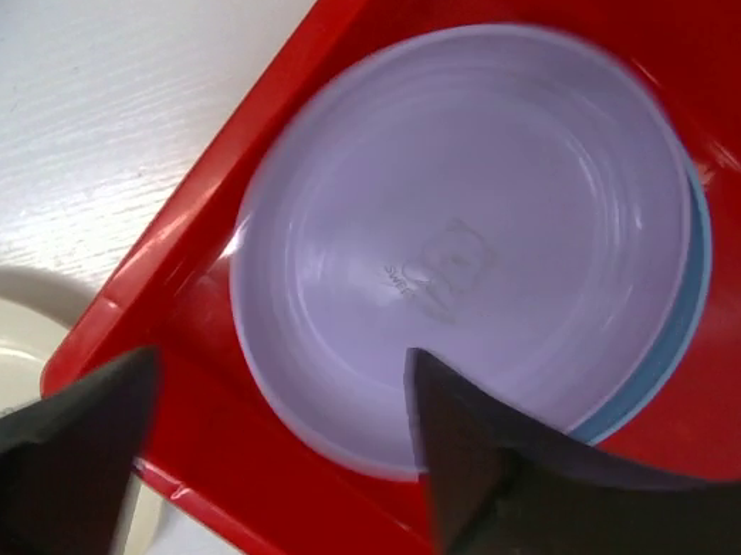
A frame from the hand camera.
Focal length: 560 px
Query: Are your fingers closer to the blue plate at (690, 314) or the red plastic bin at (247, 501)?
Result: the red plastic bin
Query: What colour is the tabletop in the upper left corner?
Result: White or very pale grey
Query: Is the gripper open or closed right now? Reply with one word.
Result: Open
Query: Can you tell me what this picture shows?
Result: A gripper's dark fingers are over a red plastic bin holding a lavender plate stacked on a blue one, with part of a cream-coloured round dish on the white surface beside it.
